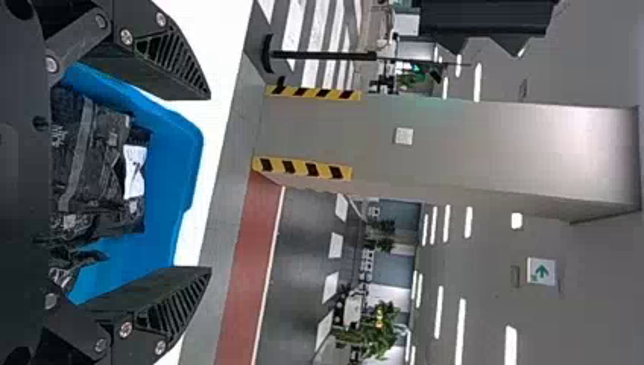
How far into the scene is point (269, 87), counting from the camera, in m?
~2.75 m
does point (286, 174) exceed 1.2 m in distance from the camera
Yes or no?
yes
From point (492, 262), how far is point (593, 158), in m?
~2.94 m
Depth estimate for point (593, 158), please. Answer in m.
~2.21 m
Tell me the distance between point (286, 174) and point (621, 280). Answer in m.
~2.47 m
